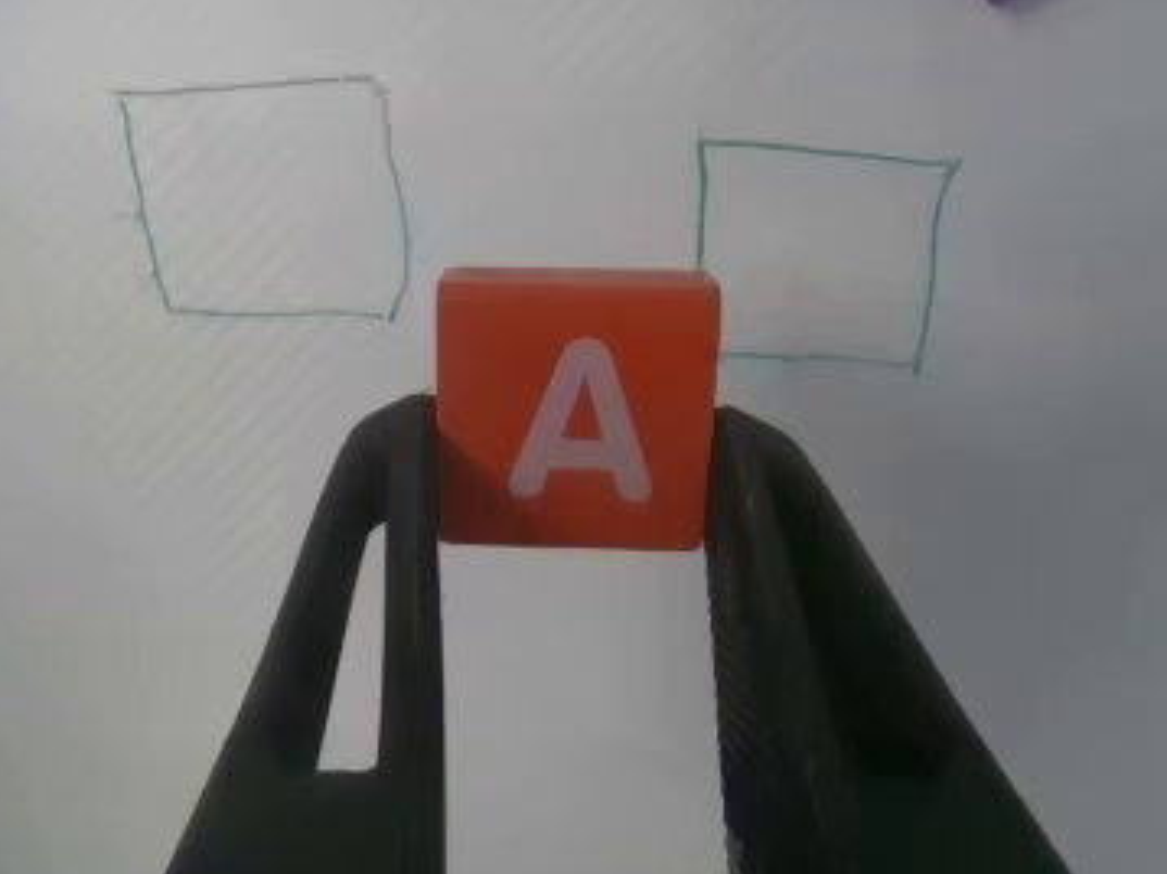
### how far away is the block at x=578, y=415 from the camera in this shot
about 11.6 centimetres

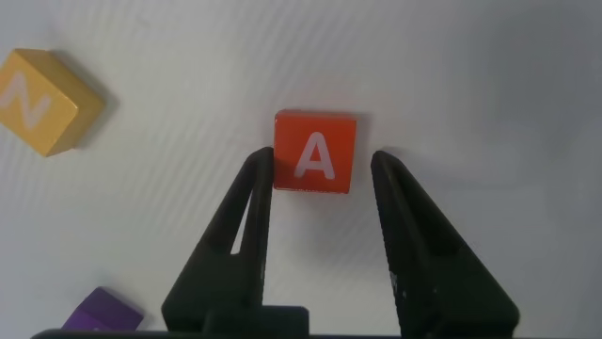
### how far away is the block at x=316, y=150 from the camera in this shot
about 11.4 centimetres

